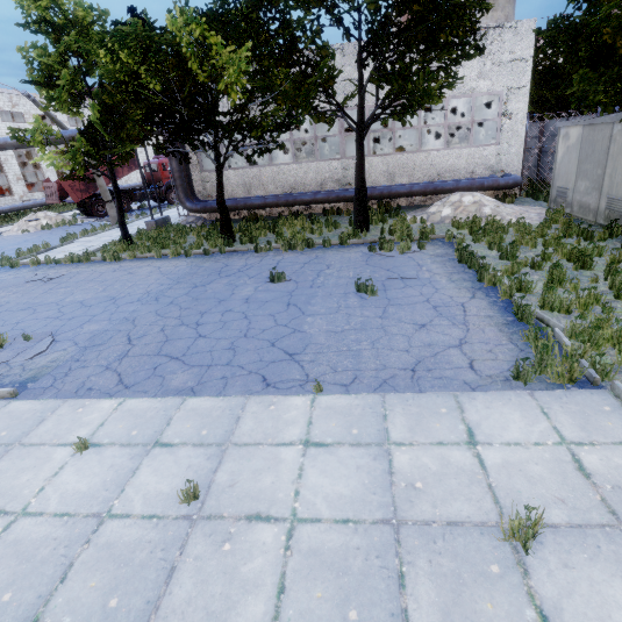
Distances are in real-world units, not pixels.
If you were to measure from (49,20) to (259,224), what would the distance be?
10.5 meters

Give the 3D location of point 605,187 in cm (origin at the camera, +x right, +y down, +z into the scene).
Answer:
(988, -415, 1207)

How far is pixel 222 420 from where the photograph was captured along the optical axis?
5257 millimetres

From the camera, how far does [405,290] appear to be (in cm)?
896

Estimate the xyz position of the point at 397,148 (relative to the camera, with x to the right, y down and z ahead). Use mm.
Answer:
(4774, -9032, 20121)

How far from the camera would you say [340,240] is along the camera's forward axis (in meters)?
13.4

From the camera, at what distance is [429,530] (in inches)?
138

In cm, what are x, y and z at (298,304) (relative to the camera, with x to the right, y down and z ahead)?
(-29, -18, 882)

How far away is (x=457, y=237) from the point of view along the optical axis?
1183cm

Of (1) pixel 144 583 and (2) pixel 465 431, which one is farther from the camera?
(2) pixel 465 431

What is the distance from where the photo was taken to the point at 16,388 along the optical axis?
21.7ft

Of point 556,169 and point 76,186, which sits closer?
point 556,169

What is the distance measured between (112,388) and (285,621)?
4.65 metres

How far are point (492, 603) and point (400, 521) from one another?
914mm

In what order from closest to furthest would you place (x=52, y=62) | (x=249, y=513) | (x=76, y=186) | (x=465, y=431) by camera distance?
1. (x=249, y=513)
2. (x=465, y=431)
3. (x=52, y=62)
4. (x=76, y=186)

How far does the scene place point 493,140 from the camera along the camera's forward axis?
71.9 ft

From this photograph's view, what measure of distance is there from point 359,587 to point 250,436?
2.22 meters

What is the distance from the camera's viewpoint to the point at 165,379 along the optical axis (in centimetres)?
638

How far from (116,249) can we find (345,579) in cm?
1625

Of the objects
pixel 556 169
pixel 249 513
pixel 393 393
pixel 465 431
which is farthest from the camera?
pixel 556 169

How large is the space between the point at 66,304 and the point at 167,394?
6.60 meters

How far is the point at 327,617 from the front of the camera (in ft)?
9.75

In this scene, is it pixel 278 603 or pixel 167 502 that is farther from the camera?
pixel 167 502
